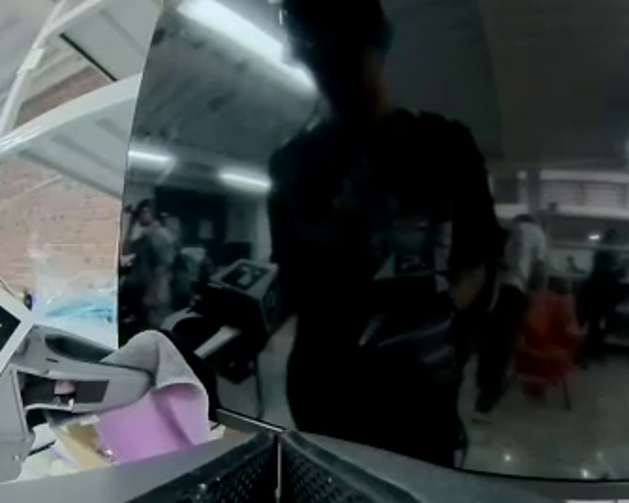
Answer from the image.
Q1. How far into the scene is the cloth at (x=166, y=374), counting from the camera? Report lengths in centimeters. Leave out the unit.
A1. 20.6

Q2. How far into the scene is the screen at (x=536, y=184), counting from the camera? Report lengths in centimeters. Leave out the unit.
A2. 14.4

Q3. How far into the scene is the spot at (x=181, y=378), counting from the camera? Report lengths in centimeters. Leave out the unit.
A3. 20.3

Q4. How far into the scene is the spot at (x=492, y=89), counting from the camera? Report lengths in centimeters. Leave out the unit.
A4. 15.6

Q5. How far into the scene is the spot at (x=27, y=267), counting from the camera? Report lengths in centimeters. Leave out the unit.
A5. 116.9

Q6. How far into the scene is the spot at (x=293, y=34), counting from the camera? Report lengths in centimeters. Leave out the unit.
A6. 21.3

